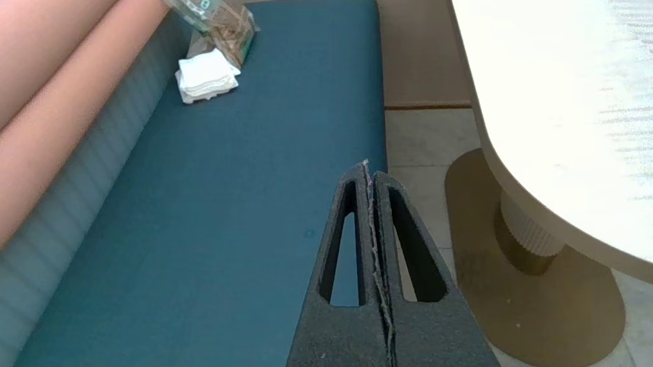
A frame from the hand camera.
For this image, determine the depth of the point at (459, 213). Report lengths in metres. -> 1.196m from the camera.
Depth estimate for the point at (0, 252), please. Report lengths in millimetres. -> It's 571mm away.
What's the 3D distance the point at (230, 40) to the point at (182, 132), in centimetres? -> Around 29.2cm, point to point.
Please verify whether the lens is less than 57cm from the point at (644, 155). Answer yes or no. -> Yes.
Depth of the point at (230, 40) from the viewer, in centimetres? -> It's 104.0cm away.
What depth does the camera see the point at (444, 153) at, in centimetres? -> 141.2cm.
